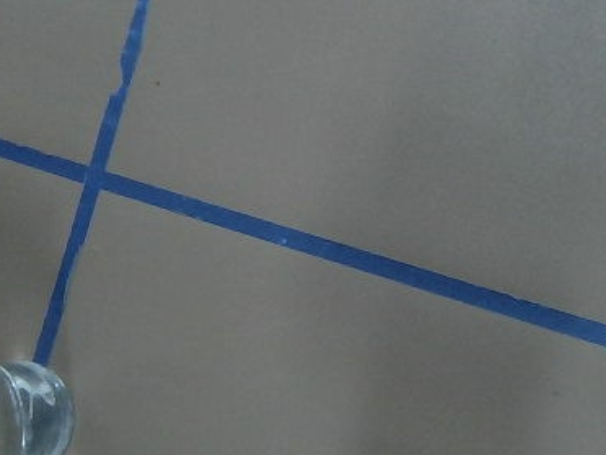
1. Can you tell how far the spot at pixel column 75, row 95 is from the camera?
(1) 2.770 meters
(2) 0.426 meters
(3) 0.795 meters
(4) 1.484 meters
(2) 0.426 meters
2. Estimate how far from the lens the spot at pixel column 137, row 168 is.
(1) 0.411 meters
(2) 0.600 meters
(1) 0.411 meters
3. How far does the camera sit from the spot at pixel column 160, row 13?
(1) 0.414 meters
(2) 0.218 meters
(1) 0.414 meters
